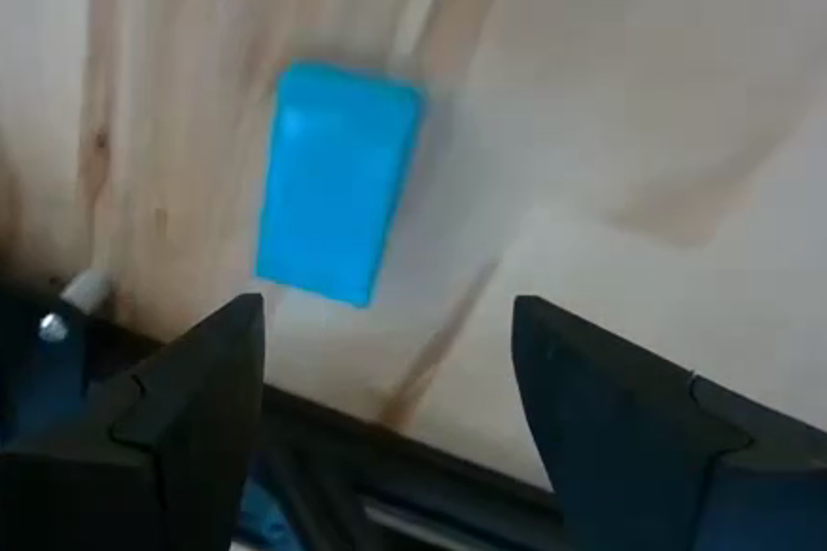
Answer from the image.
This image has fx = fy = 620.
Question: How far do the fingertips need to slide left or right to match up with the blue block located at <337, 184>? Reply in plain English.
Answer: In the left-right direction, the blue block located at <337, 184> is displaced from the claw by 7 millimetres to the left.

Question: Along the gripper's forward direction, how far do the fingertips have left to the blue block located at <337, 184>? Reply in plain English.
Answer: Counting only the direction the gripper points, the blue block located at <337, 184> is ahead of the jaw tips by 63 millimetres.

